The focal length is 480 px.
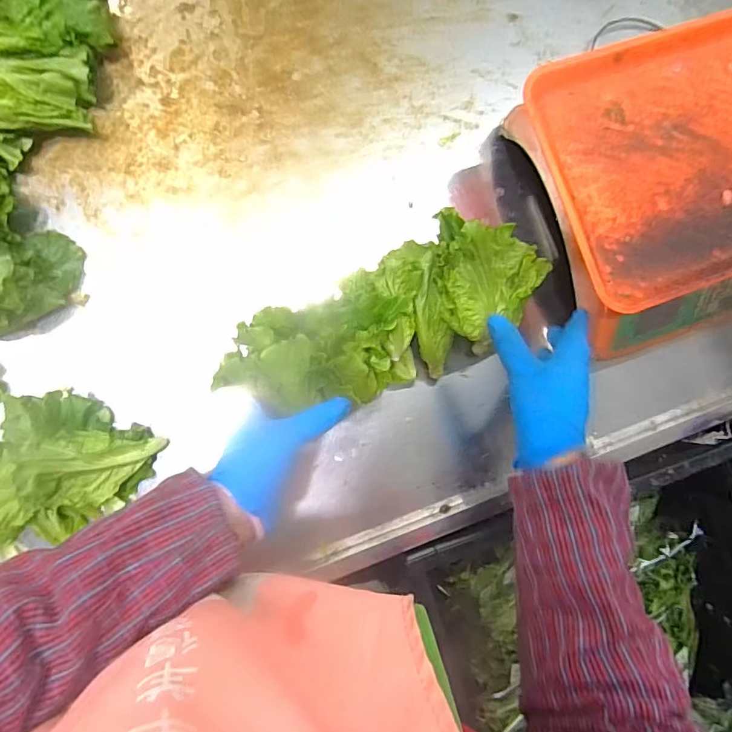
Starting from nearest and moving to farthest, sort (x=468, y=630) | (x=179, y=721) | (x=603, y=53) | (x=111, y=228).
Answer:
(x=179, y=721) → (x=603, y=53) → (x=111, y=228) → (x=468, y=630)

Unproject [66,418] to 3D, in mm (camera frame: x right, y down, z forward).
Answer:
(-287, 50, 461)

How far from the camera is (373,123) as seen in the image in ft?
1.76

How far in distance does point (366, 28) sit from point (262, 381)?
0.42 meters

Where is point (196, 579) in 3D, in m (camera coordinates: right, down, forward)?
(-0.110, 0.139, 0.312)

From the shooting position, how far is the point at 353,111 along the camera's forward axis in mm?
533

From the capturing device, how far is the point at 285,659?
0.24 metres

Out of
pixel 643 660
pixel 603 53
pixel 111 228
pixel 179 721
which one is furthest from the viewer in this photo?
pixel 111 228

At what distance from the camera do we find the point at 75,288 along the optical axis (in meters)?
0.50

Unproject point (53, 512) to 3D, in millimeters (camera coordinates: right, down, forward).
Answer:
(-297, 140, 458)

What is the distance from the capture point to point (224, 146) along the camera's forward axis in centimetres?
51.7

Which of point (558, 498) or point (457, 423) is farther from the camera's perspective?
point (457, 423)

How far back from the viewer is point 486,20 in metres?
0.56

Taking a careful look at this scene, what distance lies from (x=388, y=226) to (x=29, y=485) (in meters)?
0.42

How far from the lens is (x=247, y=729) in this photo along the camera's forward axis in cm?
18.4

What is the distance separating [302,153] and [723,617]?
30.38 inches

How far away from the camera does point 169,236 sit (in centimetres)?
50.9

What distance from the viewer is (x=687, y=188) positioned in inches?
17.76

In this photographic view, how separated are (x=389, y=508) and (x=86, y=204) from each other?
518mm

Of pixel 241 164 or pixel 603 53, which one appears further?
pixel 241 164

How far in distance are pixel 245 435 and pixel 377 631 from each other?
0.18 m

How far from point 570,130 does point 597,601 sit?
0.39 metres

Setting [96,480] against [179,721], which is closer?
[179,721]
